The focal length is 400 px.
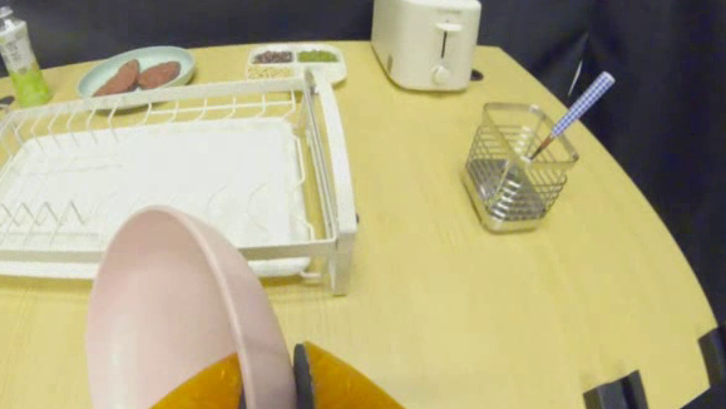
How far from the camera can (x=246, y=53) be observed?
68.0cm

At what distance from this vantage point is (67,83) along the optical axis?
58.7 cm

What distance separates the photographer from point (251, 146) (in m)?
0.445

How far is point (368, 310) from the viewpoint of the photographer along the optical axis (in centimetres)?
31.3

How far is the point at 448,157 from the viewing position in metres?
0.482

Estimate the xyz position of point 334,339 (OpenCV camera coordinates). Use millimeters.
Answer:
(-18, 116, 288)

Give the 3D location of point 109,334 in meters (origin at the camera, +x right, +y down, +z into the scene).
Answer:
(-0.149, 0.094, 0.199)

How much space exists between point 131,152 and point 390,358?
0.383m

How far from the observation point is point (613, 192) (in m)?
0.458

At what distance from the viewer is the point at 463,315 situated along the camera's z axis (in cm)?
31.8

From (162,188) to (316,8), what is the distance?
59.4 cm

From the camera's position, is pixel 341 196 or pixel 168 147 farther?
pixel 168 147

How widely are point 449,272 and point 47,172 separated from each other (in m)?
0.466

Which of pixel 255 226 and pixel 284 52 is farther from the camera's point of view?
pixel 284 52

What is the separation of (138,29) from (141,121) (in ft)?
1.278

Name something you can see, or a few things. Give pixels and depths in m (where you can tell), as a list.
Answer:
- wire mesh basket (515, 167)
- wooden table (470, 321): 0.313 m
- green bottle (20, 58): 0.414 m
- pink plate (167, 321)
- small divided tray (296, 62)
- white toaster (426, 31): 0.516 m

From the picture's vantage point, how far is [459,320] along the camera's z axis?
0.313m

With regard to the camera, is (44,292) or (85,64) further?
(85,64)
